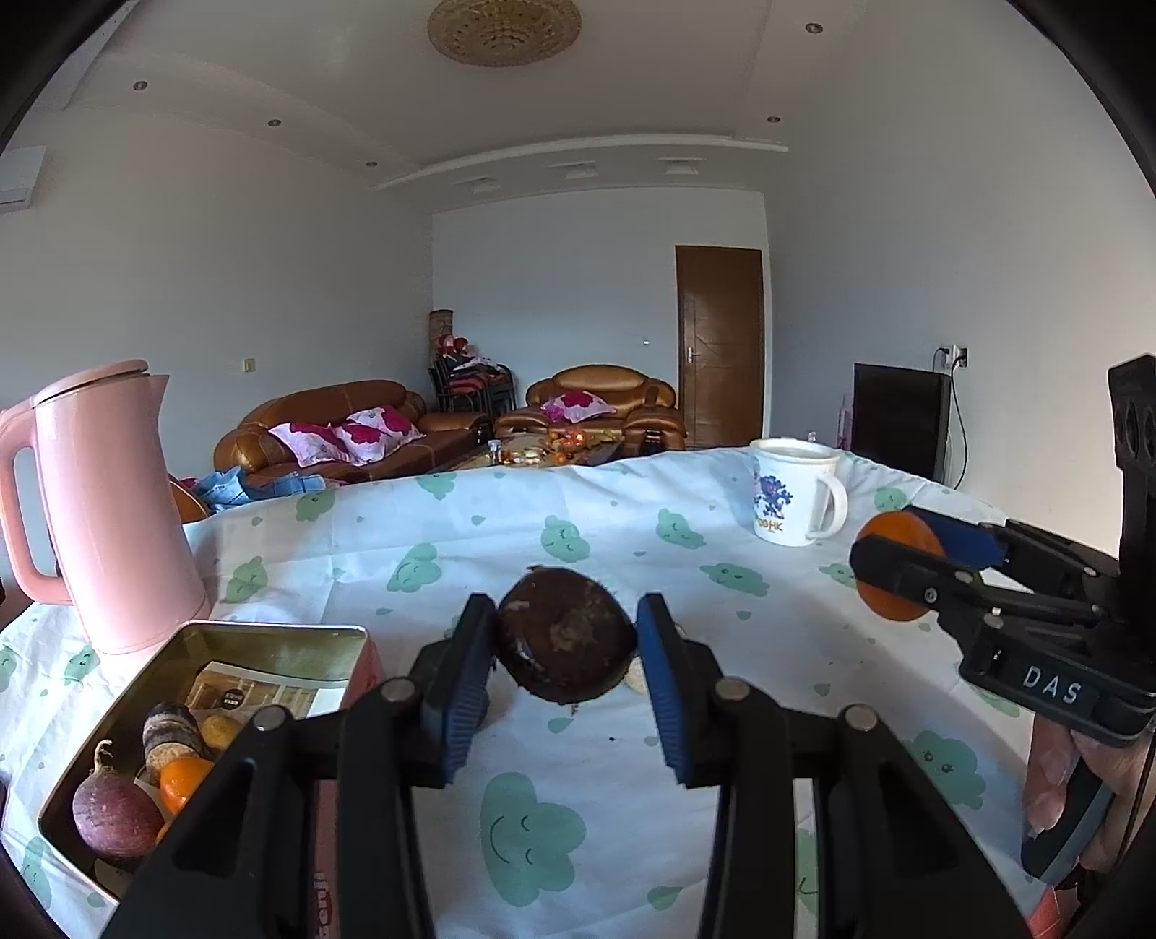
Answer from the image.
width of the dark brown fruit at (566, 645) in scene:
3.8cm
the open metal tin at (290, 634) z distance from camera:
21.6cm
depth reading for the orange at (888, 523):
14.4cm
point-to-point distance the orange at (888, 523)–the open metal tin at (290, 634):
31.1cm
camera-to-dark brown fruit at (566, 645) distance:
10.6cm
